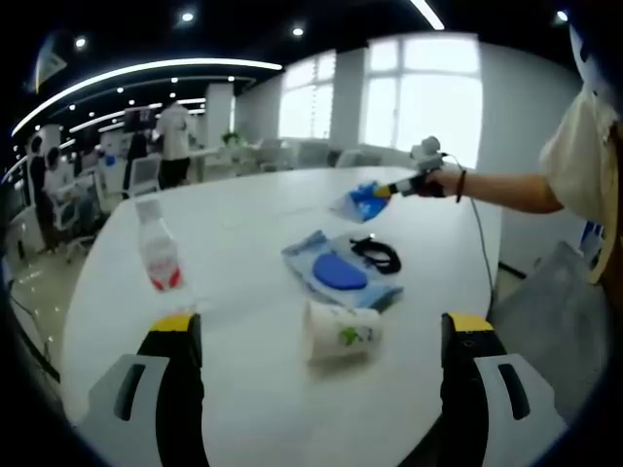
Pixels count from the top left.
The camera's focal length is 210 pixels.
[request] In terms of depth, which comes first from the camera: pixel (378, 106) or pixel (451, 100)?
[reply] Pixel (451, 100)
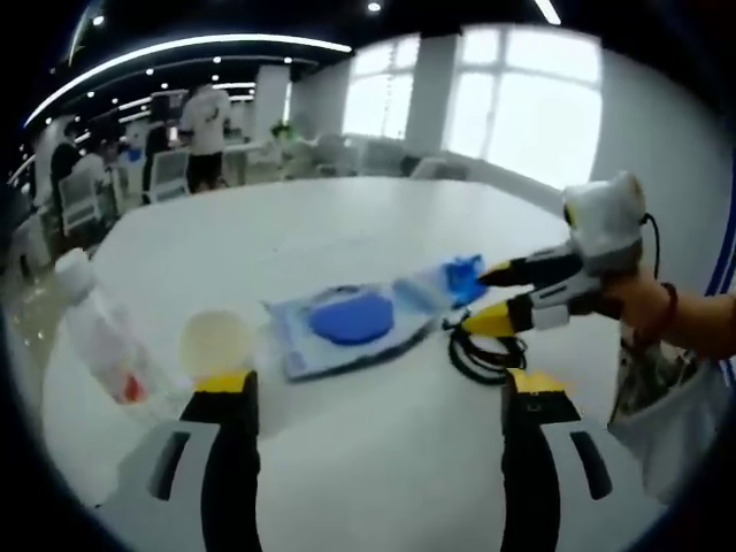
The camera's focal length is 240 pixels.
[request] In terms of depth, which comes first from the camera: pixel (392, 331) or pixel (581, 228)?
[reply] Pixel (581, 228)
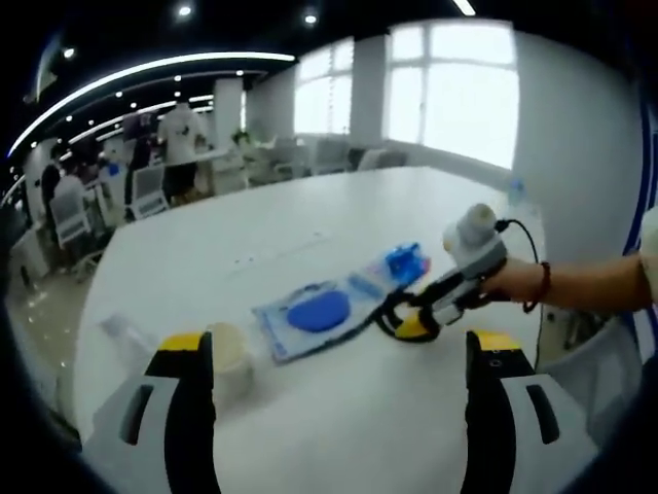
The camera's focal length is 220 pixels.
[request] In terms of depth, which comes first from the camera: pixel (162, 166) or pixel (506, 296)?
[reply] Pixel (506, 296)
